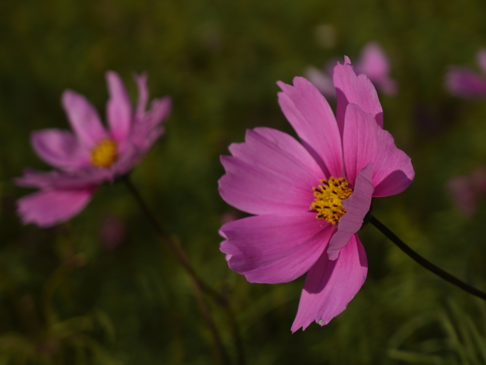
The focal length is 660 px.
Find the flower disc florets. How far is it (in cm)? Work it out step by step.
Location: (331, 199)
Endpoints: (324, 219), (338, 177)
Size in pixels = sqrt((338 - 324)**2 + (219 - 177)**2) = 44 px
True size ~ 1.2 cm
Depth = focal length * true size / size in pixels = 660 * 1.2 / 44 = 18.0 cm
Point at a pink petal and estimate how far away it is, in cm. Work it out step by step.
Location: (275, 246)
Endpoints: (223, 252), (330, 236)
Size in pixels = sqrt((330 - 223)**2 + (252 - 236)**2) = 108 px
True size ~ 2.8 cm
Depth = focal length * true size / size in pixels = 660 * 2.8 / 108 = 17.1 cm
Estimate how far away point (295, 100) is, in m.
0.18
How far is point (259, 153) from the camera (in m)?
0.18
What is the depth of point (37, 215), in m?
0.23
